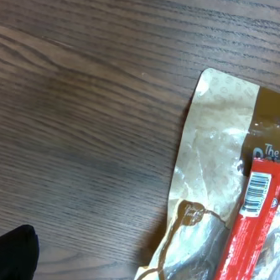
Operator: which of the surface at column 51, row 218 and the surface at column 92, row 59 does the camera see from farther away
Robot: The surface at column 51, row 218.
Operator: Check: the red stick at column 255, row 211 nearer than 30 centimeters to camera?
Robot: Yep.
Operator: What distance is the surface at column 248, row 35 from the camera at?
Robot: Approx. 18.2 centimeters.
Operator: Which is farther out, the surface at column 77, row 188 or the surface at column 70, row 52?
Robot: The surface at column 77, row 188.
